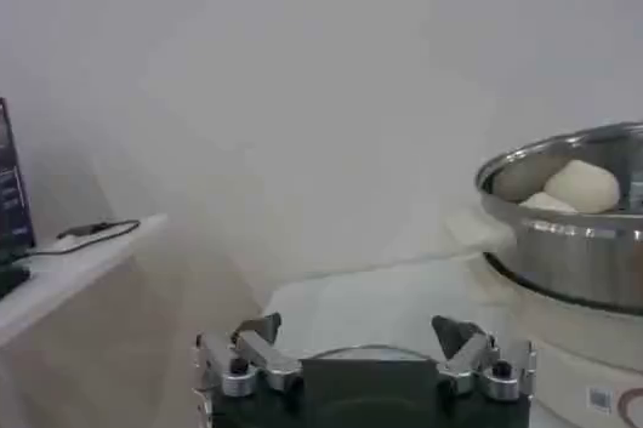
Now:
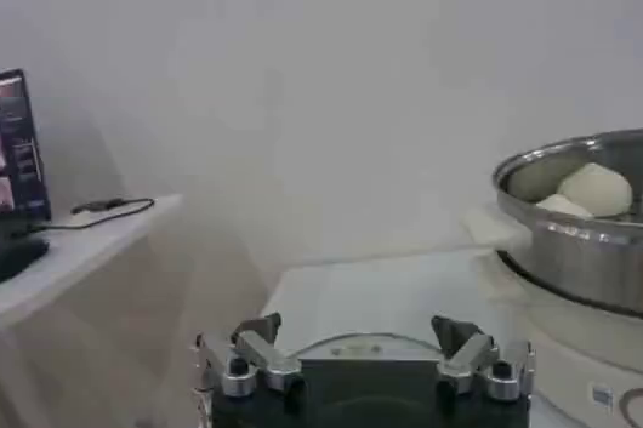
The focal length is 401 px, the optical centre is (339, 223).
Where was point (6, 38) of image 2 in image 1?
out of view
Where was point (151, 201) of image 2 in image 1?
[137, 223]
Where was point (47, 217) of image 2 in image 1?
[32, 244]
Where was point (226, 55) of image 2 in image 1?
[207, 72]
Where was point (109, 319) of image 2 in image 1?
[101, 346]
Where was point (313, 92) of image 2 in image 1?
[296, 105]
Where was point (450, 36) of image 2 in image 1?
[429, 43]
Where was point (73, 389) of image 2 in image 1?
[67, 421]
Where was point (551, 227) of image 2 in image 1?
[536, 226]
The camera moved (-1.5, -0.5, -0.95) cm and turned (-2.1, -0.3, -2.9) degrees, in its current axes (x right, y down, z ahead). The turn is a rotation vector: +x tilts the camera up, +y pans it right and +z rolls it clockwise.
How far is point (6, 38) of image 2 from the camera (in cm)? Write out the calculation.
In image 1: out of view, so can't triangulate
Depth by eye ≈ 79.2 cm
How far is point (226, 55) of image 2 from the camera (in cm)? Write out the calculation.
In image 1: (207, 72)
Lens distortion: small
With the camera's turn undone = (207, 72) rotated by (2.1, 0.3, 2.9) degrees = (216, 49)
Shift in x = 216 − 226 = -10 px
Pixels from centre = 216 − 339 = -123 px
Depth = (focal length × move right − pixels from centre × move ahead) ÷ shift = (401 × (-1.5) − (-123) × (-0.95)) ÷ (-10) = (-601.5 − 116.85) ÷ (-10) = -718.35 ÷ (-10) = 71.8 cm
